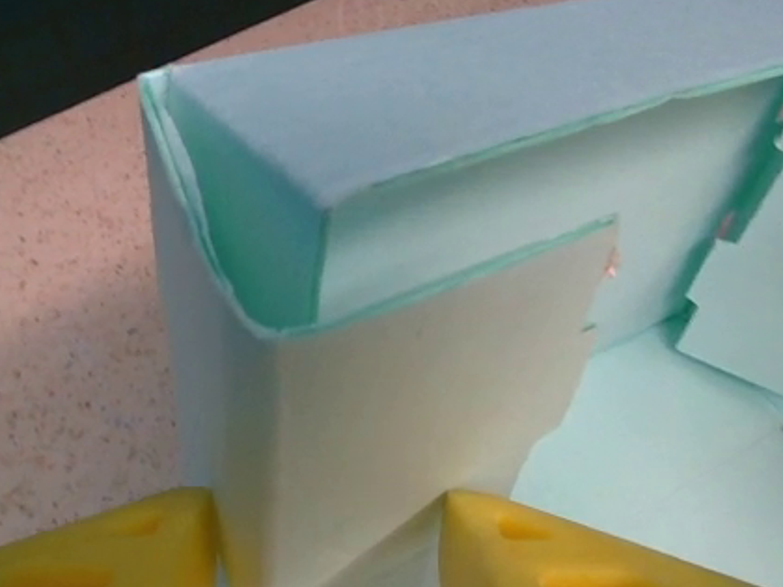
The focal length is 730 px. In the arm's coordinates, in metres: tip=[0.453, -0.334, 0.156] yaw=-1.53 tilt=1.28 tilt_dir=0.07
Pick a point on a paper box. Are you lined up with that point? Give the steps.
Paper box: pixel (467, 133)
Going straight down, the gripper lands at: (328, 528)
Offset right in the image ~ 0.017 m
Offset up in the image ~ 0.012 m
Image right, in the arm's axes = (cos(yaw), sin(yaw)) = (cos(-1.53), sin(-1.53)) = (0.041, -0.999)
Image up, in the arm's axes = (-sin(yaw), cos(yaw)) = (0.999, 0.041)
Move = offset right * image right + offset up * image up = 0.017 * (0.041, -0.999) + 0.012 * (0.999, 0.041) = (0.013, -0.016) m
Target = tip + move = (0.453, -0.334) + (0.013, -0.016) = (0.466, -0.350) m
Length of the move = sqrt(0.013**2 + (-0.016)**2) = 0.021 m
Lined up (within 0.02 m)? 0.021 >= 0.02, so no
